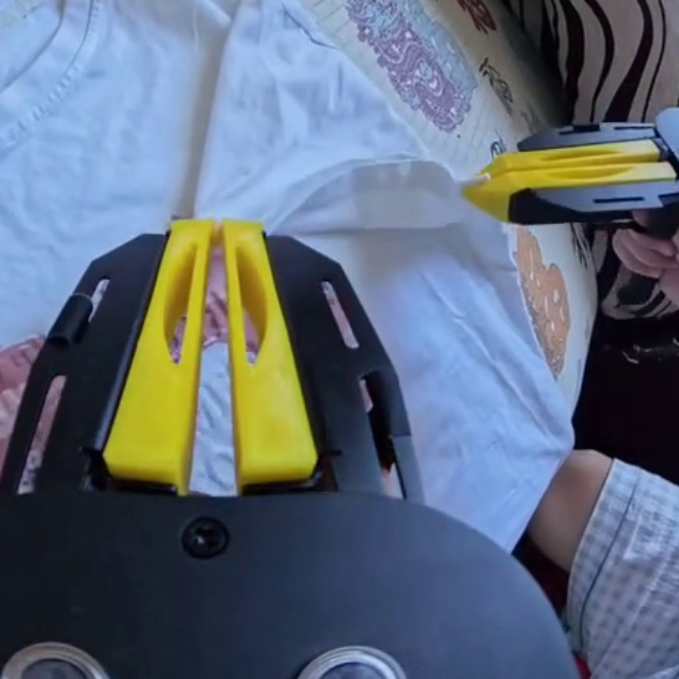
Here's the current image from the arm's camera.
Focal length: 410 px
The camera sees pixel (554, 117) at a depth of 62.3 cm.
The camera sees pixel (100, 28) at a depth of 15.8 cm.
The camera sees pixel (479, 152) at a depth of 40.6 cm.
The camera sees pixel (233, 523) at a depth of 5.6 cm.
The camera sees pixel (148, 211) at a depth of 18.4 cm.
